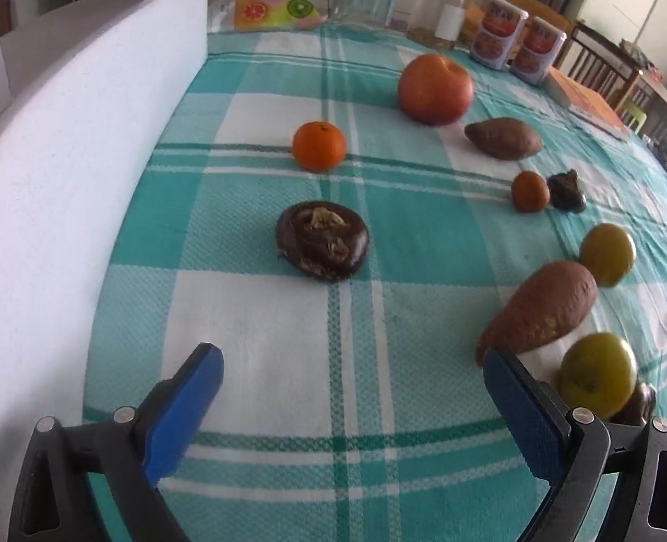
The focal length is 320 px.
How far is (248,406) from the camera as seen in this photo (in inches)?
4.90

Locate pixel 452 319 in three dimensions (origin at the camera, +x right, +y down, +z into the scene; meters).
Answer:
(0.062, 0.026, 0.159)

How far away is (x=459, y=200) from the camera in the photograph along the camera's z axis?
208mm

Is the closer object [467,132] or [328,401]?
[328,401]

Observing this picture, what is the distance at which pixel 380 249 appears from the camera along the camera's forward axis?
0.576ft

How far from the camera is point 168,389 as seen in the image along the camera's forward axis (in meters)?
0.081

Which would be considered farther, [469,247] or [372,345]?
[469,247]

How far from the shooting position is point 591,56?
4.081 feet

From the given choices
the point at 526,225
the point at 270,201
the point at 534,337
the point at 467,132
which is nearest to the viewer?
the point at 534,337

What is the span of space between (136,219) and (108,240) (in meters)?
0.024

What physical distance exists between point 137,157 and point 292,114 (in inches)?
4.85

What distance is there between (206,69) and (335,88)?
13.5cm

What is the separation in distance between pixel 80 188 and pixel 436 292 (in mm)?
185

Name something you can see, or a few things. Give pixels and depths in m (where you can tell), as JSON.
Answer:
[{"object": "red apple", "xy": [435, 88], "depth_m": 0.221}, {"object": "white foam board", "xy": [70, 160]}, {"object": "mandarin", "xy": [319, 146], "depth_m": 0.185}]

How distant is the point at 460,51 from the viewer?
410mm

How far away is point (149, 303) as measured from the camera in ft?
0.454

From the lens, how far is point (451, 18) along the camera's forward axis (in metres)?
0.342

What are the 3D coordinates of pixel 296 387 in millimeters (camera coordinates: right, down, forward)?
(-16, 50, 132)
